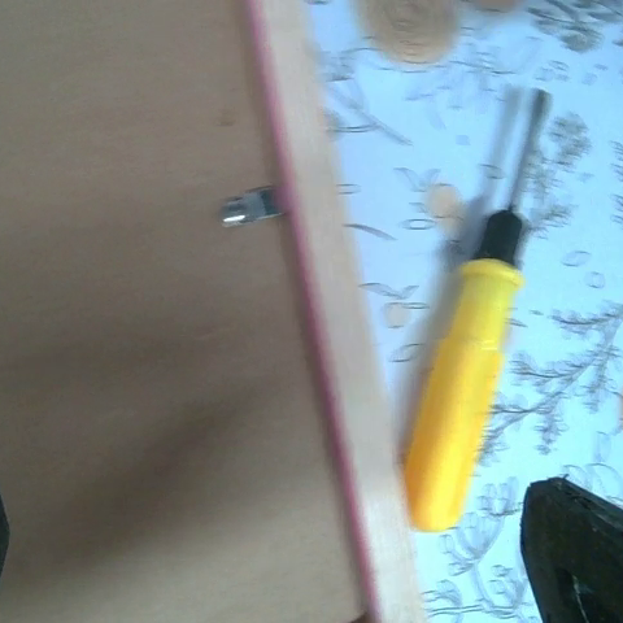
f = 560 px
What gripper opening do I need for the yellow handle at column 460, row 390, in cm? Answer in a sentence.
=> The true width of the yellow handle at column 460, row 390 is 1.9 centimeters.
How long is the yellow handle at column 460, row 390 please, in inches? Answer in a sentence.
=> Along its longest axis, the yellow handle at column 460, row 390 measures 3.2 inches.
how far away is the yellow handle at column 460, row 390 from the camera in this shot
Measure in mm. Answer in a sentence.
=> The camera is separated from the yellow handle at column 460, row 390 by 162 millimeters.
